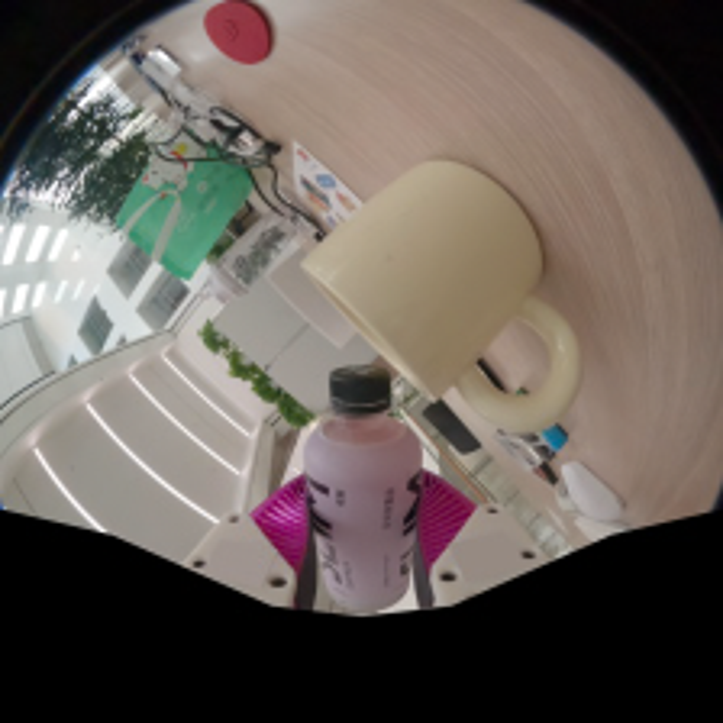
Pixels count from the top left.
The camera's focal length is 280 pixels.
I need to know which of pixel x=204, y=240 and the large cream mug seen at x=437, y=266 is farther from the camera. Tell me briefly.
Answer: Pixel x=204, y=240, by depth.
What depth does the camera see pixel x=505, y=162 at (cm)? Answer in a sentence.
Answer: Pixel x=505, y=162 sits about 8 centimeters away.
If I drew a straight line from the large cream mug seen at x=437, y=266 to the small plastic bottle seen at x=363, y=501, how long would it be (cm)? Tell me briefly.
Answer: Roughly 9 centimeters.
Tell me the depth offset from the black cap seen at x=363, y=392 to the handle seen at x=527, y=350. Measure in cm. Tell me briefly.
Answer: By about 10 centimeters.
Give an estimate of the distance between the handle seen at x=527, y=350 and pixel x=214, y=230. Measure in cm. Tell me briefly.
Answer: Straight line: 57 centimeters.
Tell me the distance from the viewpoint to pixel x=437, y=185. Measure in cm. Tell me briefly.
Answer: Depth: 10 centimeters.
